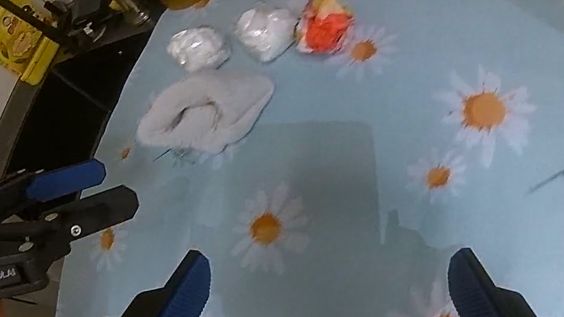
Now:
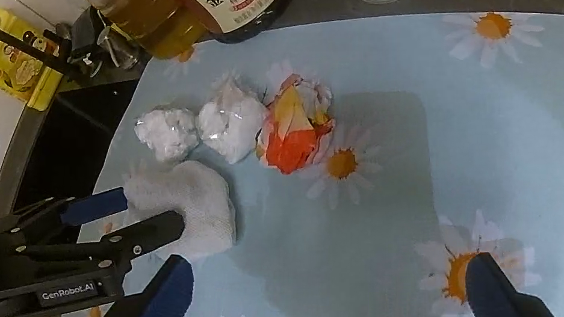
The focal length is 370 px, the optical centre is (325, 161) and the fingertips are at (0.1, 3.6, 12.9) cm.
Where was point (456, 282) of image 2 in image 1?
[472, 115]
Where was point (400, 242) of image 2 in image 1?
[420, 95]
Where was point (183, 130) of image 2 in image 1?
[216, 43]
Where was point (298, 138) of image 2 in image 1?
[334, 20]
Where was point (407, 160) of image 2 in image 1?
[417, 42]
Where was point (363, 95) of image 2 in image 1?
[375, 6]
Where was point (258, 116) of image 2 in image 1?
[291, 20]
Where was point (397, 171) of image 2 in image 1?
[410, 49]
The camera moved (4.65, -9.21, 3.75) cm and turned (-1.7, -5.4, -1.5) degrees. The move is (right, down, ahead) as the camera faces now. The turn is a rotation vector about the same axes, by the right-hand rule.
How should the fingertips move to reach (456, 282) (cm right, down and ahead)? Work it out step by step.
Match in image 1: (472, 115)
Lens distortion: too large to triangulate
Depth by eye: about 16.9 cm
Right of the camera: about 6.5 cm
Down from the camera: about 6.0 cm
From the fingertips = (right, down, depth) - fingertips = (6.5, 6.0, 16.9) - (0.1, 3.6, 12.9) = (6.4, 2.4, 4.0) cm
Between the fingers? no
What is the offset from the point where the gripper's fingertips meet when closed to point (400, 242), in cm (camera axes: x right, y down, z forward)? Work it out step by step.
Match in image 1: (420, 95)
Lens distortion: small
Without the rotation = (420, 95) rotated by (1.7, 5.4, 1.5) degrees = (461, 85)
Shift in y = 85 - 242 = -157 px
Pixels from centre = 85 - 161 = -76 px
Depth = (focal length * move down - pixels from centre * move ahead) / shift = (370 * (-9.21) - (-76) * 3.75) / (-157) = (-3407.7 - (-285)) / (-157) = -3122.7 / (-157) = 19.9 cm
Right of the camera: about 4.1 cm
Down from the camera: about 4.5 cm
From the fingertips = (right, down, depth) - fingertips = (4.1, 4.5, 19.9) - (0.1, 3.6, 12.9) = (4.0, 0.9, 7.0) cm
Between the fingers? no
